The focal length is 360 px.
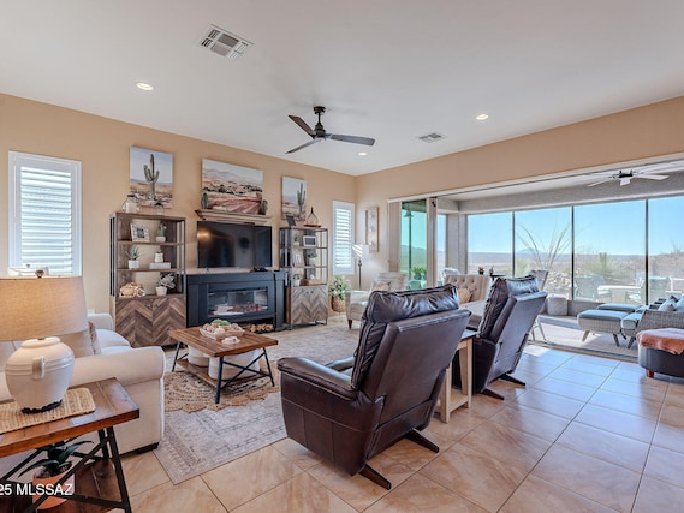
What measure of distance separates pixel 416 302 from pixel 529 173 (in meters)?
4.14

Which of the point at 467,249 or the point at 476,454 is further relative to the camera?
the point at 467,249

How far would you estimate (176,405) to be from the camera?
3.21m

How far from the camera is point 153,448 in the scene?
2.50 m

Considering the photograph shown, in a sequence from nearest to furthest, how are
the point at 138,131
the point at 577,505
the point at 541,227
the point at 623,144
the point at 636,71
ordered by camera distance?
the point at 577,505 → the point at 636,71 → the point at 623,144 → the point at 138,131 → the point at 541,227

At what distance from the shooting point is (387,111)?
4505 mm

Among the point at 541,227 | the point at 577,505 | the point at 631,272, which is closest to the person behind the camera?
the point at 577,505

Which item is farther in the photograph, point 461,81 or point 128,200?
point 128,200

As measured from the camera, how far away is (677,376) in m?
3.62

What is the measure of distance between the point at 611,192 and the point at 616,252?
1262 mm

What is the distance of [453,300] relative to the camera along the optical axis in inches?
91.1

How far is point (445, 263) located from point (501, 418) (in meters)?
6.85

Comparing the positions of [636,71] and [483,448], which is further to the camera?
[636,71]

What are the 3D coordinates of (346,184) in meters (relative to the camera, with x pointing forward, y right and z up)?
(7.86, 0.11, 1.57)

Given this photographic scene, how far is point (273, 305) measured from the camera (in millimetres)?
6220

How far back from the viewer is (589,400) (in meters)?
3.27

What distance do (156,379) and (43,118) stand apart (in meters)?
3.97

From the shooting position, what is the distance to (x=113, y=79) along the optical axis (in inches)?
150

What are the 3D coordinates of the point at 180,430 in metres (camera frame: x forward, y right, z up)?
(2.77, -1.22, -1.33)

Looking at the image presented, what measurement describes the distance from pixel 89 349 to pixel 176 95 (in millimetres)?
3062

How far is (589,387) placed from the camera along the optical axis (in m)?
3.59

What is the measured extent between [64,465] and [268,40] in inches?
126

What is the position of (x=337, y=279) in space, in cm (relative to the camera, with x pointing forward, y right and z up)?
(733, -9, -47)
